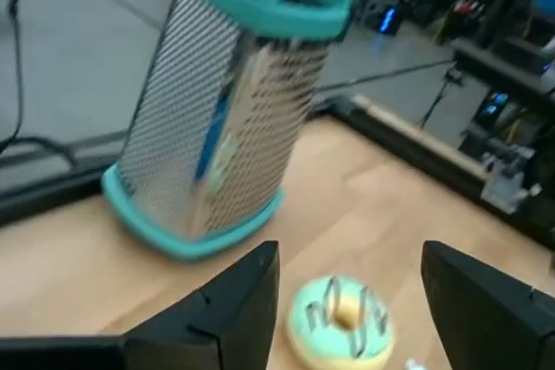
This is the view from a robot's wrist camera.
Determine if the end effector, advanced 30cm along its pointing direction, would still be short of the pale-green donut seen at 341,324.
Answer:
no
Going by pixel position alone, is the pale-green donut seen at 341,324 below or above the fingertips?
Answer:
below
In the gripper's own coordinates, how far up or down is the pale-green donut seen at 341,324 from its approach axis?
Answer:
13.8cm down
